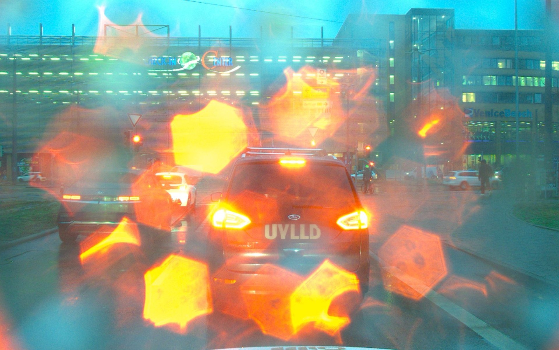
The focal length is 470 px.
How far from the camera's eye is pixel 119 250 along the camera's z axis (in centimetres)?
964

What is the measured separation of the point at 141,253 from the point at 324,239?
6.00 m

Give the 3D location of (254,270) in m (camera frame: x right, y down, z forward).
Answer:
(-0.29, 0.92, 4.63)

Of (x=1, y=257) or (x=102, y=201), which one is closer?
(x=1, y=257)

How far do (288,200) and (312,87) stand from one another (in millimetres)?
23019

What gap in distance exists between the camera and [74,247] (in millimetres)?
9461

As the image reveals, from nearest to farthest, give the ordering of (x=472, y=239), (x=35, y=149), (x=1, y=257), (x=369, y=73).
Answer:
(x=1, y=257)
(x=472, y=239)
(x=369, y=73)
(x=35, y=149)

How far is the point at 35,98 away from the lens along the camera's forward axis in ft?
260

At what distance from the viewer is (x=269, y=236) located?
4675mm

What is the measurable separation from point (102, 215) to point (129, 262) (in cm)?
107

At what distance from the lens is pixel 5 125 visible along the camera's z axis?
261 feet

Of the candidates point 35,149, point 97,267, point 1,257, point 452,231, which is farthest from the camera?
point 35,149

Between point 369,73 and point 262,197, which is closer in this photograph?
point 262,197

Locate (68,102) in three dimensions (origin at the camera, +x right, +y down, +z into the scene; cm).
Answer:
(-3656, -1124, 7975)

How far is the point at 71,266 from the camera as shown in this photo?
9.44 meters

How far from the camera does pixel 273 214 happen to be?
4749 millimetres

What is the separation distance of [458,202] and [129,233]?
13841mm

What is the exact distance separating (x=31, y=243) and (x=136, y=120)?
53.1 ft

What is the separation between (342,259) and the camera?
4.67 metres

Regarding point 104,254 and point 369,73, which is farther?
point 369,73

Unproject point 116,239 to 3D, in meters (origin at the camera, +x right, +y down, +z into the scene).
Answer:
(-3.46, 1.32, 9.69)

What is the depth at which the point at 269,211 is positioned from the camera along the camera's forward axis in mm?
4680

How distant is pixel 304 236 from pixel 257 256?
0.51m
